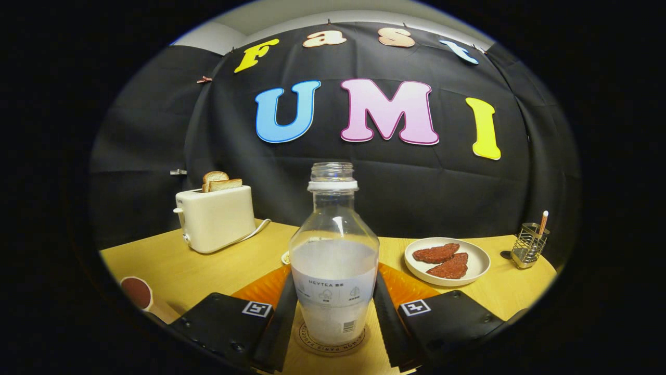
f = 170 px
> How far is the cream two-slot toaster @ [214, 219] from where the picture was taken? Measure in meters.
It's roughly 0.312 m from the lens.
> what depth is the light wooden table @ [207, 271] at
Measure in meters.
0.233 m or so.
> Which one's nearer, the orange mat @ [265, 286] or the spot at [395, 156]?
That's the orange mat @ [265, 286].
